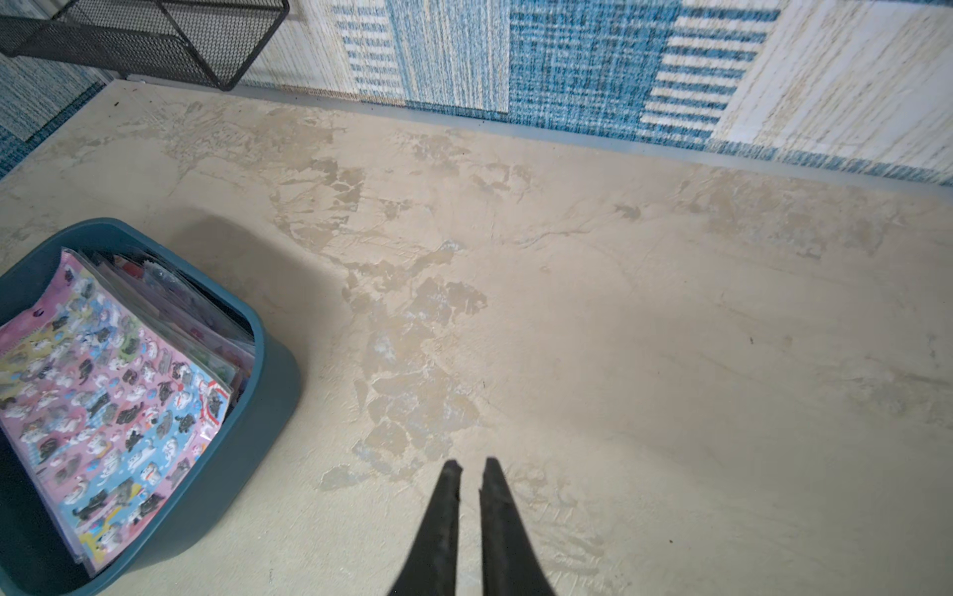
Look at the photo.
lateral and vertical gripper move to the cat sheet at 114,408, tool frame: left: 23.4 cm; down: 7.1 cm
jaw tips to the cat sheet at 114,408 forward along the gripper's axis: 10.0 cm
